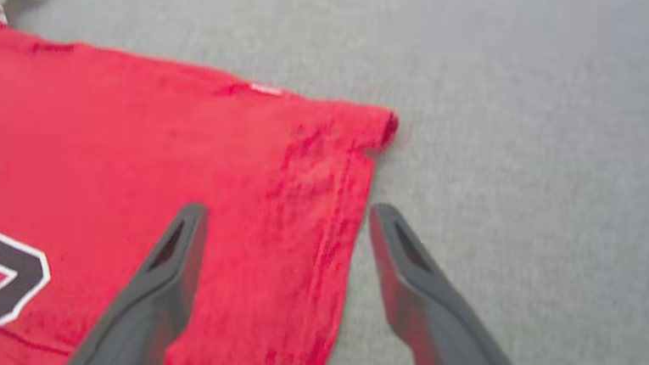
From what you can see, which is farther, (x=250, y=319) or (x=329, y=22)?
(x=329, y=22)

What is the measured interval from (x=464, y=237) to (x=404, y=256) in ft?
0.450

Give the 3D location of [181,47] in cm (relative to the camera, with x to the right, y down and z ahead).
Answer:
(-9.9, -9.3, 27.9)

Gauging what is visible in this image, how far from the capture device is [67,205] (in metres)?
0.210

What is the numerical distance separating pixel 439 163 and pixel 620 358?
12.1cm

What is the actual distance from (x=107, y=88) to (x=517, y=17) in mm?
288

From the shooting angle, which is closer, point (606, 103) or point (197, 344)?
point (197, 344)

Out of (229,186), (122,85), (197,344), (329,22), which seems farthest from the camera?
(329,22)

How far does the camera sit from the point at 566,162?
0.794 feet

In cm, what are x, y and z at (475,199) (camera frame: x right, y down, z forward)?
(7.8, 0.9, 22.6)

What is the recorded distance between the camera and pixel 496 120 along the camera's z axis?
0.839 ft

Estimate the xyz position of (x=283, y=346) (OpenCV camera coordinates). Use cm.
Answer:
(-1.8, 7.2, 18.0)

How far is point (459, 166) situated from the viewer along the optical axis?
23.6cm

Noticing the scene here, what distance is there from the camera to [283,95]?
249 mm

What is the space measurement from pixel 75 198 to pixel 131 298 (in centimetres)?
17.0

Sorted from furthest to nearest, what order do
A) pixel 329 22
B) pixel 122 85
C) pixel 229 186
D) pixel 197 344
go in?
pixel 329 22, pixel 122 85, pixel 229 186, pixel 197 344

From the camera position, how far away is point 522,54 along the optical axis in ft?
0.944

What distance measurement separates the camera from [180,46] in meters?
0.280

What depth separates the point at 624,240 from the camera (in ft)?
0.720

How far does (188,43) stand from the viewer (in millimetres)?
282

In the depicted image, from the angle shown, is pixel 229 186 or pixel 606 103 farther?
pixel 606 103

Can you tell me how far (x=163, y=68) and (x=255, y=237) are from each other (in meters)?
0.137

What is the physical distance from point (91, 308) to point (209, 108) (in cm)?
12.7
